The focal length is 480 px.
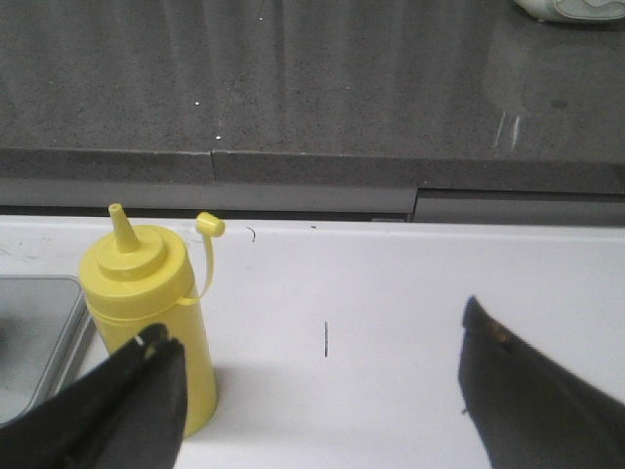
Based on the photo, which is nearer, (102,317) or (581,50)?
(102,317)

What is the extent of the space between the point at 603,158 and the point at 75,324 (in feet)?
1.735

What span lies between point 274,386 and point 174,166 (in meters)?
0.250

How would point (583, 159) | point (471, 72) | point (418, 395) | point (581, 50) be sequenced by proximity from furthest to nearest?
point (581, 50) → point (471, 72) → point (583, 159) → point (418, 395)

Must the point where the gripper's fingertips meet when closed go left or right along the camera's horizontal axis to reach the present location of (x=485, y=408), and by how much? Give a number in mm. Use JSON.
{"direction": "right", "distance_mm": 33}

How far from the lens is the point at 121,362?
0.301 feet

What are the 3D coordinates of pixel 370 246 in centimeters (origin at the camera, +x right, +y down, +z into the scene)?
(6.7, 2.6, 52.6)

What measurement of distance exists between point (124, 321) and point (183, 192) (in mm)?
292

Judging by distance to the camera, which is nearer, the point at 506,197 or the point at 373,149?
the point at 373,149

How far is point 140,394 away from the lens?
3.58 inches

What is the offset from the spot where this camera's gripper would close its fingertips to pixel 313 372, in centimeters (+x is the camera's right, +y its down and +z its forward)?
(0.1, 9.4, 28.9)

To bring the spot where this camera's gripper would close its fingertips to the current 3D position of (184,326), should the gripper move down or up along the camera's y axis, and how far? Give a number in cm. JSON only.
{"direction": "down", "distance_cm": 3.0}

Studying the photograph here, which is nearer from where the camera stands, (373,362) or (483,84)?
(373,362)

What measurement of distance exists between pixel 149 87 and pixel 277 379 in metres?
0.409

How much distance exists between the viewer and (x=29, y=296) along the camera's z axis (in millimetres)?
419

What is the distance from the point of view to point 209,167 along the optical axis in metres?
0.507

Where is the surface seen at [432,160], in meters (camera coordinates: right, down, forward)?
(0.126, -0.064, 0.497)

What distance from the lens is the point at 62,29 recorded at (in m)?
0.766

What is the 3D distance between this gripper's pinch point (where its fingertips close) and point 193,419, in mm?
276

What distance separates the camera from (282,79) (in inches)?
25.24

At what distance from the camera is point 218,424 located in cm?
37.0

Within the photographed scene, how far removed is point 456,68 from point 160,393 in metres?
0.669

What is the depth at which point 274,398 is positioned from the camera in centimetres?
38.8

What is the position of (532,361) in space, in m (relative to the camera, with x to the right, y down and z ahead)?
(0.041, 0.025, 0.089)

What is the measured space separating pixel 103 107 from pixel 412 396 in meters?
0.461

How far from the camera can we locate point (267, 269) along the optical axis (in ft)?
1.632

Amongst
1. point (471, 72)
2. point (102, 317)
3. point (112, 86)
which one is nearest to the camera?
point (102, 317)
